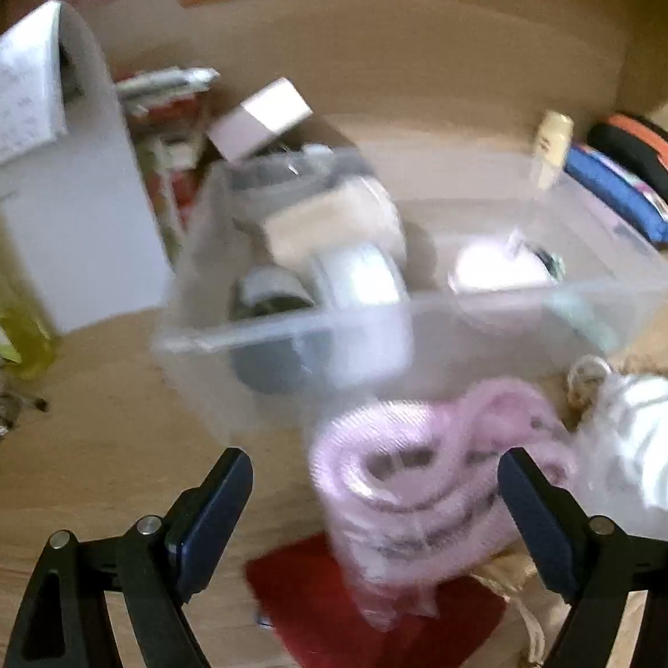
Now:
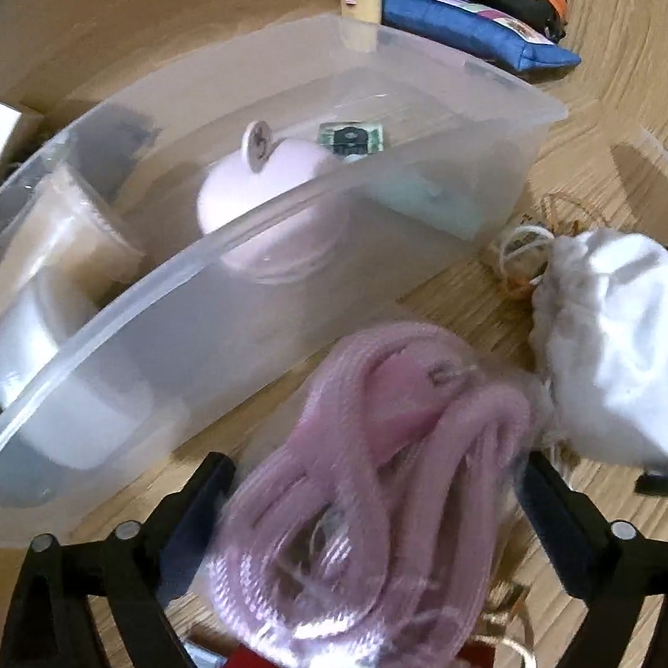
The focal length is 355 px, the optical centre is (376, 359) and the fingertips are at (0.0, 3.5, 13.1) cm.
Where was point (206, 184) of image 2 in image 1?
[464, 250]
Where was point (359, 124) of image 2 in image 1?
[547, 251]
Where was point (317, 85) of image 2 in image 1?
[507, 204]
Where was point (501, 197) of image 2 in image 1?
[625, 332]
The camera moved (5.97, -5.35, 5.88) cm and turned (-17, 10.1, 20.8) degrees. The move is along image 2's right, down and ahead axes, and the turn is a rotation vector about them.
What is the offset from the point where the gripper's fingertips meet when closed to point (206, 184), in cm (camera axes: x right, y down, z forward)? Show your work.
Same point in image 1: (464, 250)
Lens distortion: too large to triangulate
Estimated depth ≈ 11.5 cm
Right of the camera ≈ -6.6 cm
Down from the camera ≈ -6.8 cm
Offset = (right, down, depth) − fingertips = (-6.6, -6.8, 11.5) − (0.0, 3.5, 13.1) = (-6.6, -10.3, -1.6) cm
If I closed now, would that point be between the fingertips? no
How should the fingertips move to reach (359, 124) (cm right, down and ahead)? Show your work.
Same point in image 1: (547, 251)
Lens distortion: too large to triangulate
Estimated depth ≈ 16.6 cm
Right of the camera ≈ -0.9 cm
Down from the camera ≈ -13.0 cm
Offset = (right, down, depth) − fingertips = (-0.9, -13.0, 16.6) − (0.0, 3.5, 13.1) = (-0.9, -16.5, 3.5) cm
If I closed now, would that point be between the fingertips? no
